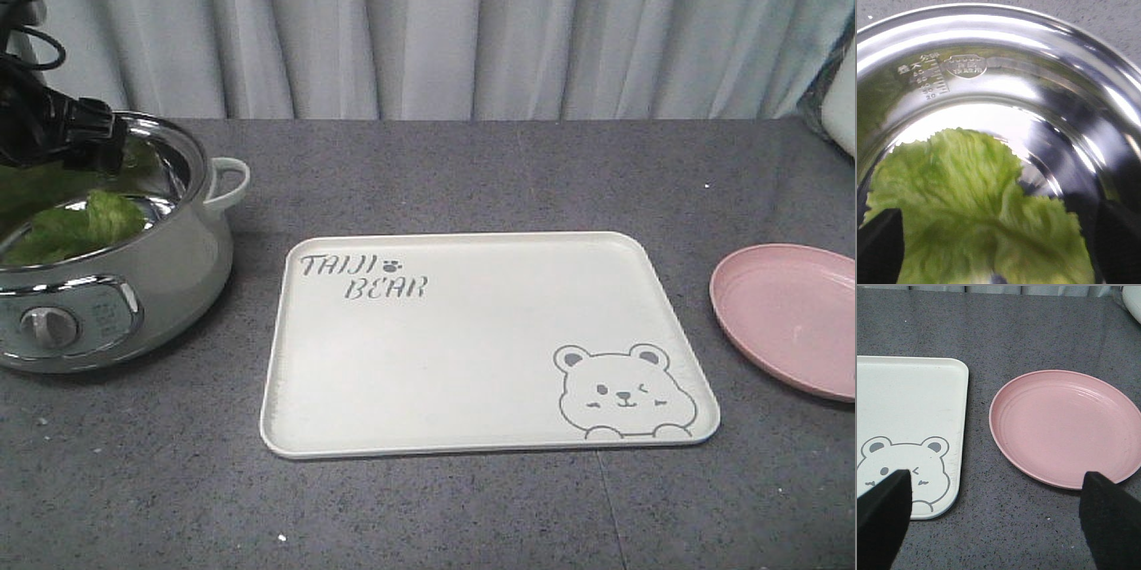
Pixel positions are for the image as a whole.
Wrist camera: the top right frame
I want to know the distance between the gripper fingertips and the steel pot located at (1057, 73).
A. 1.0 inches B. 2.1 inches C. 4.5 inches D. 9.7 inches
C

